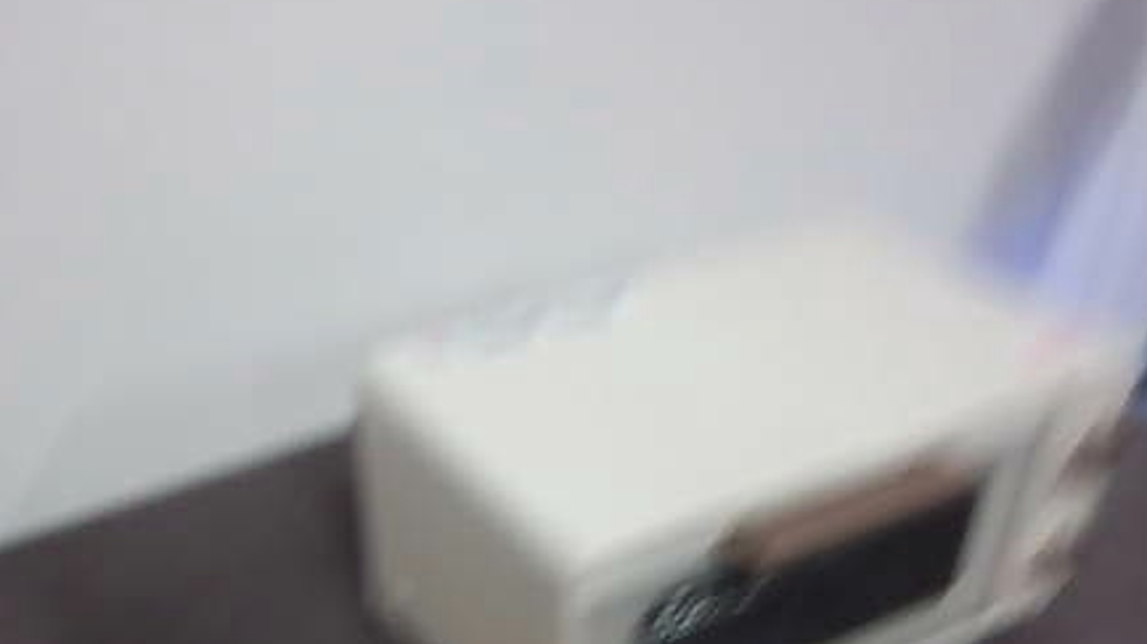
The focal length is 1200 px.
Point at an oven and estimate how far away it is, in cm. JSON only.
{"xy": [716, 443], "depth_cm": 57.3}
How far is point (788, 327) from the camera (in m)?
0.666
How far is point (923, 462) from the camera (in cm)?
58.2
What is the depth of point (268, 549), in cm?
83.7
